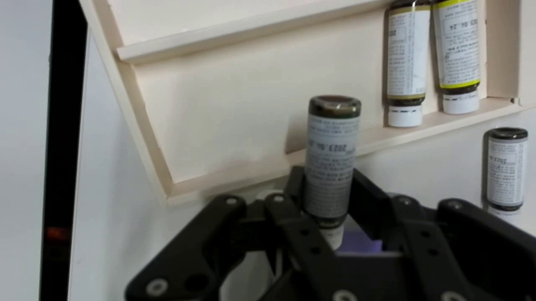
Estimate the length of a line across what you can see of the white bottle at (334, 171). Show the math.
Actual size: about 2.3 cm
Edges: (304, 168), (352, 173)
Size in pixels = sqrt((352 - 304)^2 + (173 - 168)^2) = 48 px
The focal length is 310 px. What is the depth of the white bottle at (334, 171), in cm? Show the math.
Depth = focal length * actual size / size in pixels = 310 * 2.3 / 48 = 14.9 cm
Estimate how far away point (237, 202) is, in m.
0.12
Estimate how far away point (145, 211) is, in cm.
21.5
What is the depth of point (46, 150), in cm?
19.3
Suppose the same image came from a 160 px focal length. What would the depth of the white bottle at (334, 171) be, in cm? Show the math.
Depth = focal length * actual size / size in pixels = 160 * 2.3 / 48 = 7.7 cm
